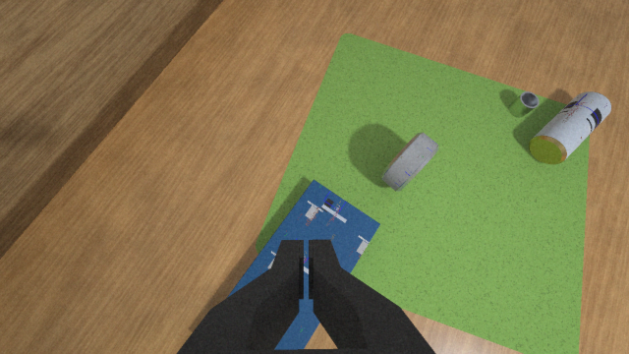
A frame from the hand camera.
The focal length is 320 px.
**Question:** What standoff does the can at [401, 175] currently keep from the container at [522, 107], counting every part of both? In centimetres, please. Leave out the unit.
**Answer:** 18.3

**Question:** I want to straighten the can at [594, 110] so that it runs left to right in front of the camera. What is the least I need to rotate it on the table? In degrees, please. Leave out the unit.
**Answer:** 40

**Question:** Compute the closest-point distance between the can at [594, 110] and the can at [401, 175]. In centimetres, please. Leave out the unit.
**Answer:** 16.8

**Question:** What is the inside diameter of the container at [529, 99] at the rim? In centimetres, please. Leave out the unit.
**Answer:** 2.6

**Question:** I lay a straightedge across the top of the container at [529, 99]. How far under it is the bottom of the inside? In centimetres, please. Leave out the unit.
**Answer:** 2.3

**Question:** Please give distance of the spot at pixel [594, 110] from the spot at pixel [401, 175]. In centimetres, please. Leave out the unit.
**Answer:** 33.3

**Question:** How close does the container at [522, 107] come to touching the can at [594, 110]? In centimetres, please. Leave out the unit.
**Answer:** 3.0

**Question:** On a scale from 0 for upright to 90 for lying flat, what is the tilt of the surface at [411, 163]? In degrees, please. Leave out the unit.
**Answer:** 61

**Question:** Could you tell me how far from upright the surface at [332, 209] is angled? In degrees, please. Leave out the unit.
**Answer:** 90

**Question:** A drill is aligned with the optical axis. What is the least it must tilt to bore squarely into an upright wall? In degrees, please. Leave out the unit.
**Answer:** 70

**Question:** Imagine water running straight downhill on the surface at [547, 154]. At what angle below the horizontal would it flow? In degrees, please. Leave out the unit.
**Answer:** 90

